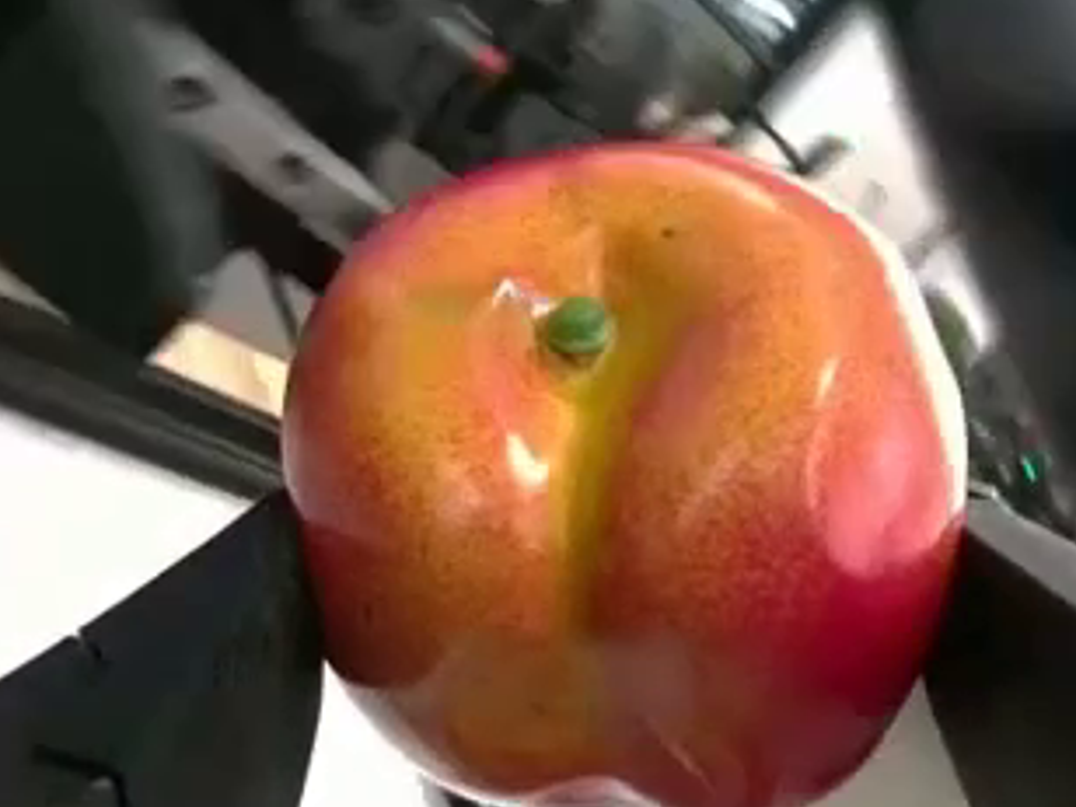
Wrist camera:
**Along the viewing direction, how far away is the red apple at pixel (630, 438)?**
That's 9.0 centimeters.

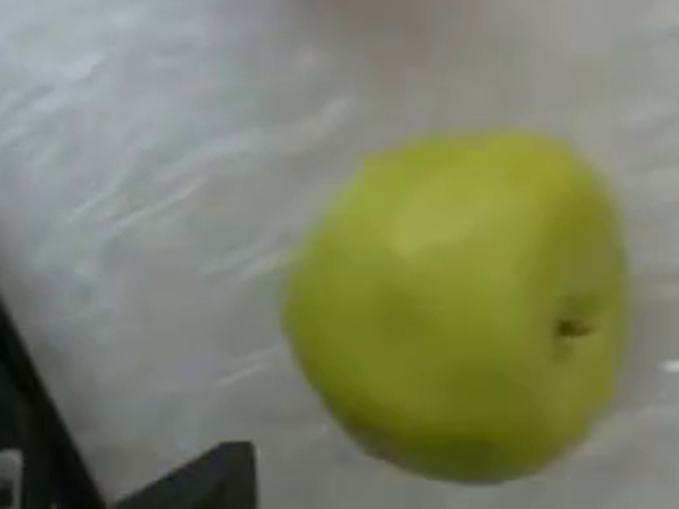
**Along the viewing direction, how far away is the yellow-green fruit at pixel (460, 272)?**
That's 15.5 centimeters.

